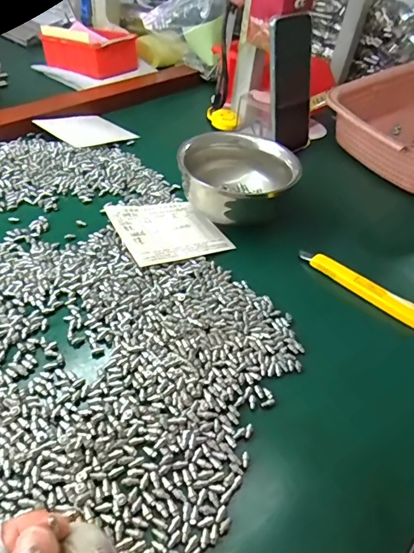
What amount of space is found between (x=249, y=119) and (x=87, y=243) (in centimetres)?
35.5

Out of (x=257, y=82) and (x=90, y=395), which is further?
(x=257, y=82)

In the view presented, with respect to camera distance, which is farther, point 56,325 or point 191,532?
point 56,325

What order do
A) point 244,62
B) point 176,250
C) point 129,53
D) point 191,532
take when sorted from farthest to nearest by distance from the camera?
point 129,53 > point 244,62 > point 176,250 > point 191,532

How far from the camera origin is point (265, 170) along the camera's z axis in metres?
0.47

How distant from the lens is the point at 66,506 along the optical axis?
0.24 meters

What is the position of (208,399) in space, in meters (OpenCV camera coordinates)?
(0.001, 0.087, 0.300)

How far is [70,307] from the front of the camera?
35.1 cm

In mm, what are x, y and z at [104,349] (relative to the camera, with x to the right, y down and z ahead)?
(-80, 57, 327)

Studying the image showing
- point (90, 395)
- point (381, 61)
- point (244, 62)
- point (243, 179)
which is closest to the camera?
point (90, 395)

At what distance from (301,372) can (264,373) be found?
30mm

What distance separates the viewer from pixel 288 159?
1.491 feet

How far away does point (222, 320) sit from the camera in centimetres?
35.3

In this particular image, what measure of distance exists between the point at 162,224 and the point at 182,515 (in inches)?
10.66

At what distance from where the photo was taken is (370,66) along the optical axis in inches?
30.70

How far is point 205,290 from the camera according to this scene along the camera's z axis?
0.38 meters

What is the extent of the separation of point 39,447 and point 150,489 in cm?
7.5

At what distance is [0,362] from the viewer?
30.7cm

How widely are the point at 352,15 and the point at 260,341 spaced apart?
2.244 ft

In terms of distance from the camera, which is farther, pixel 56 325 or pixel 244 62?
pixel 244 62

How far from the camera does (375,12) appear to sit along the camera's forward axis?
0.73 meters

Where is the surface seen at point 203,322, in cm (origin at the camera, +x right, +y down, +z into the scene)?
(-0.3, 3.8, 35.0)

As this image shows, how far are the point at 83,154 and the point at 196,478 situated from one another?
39.7 cm
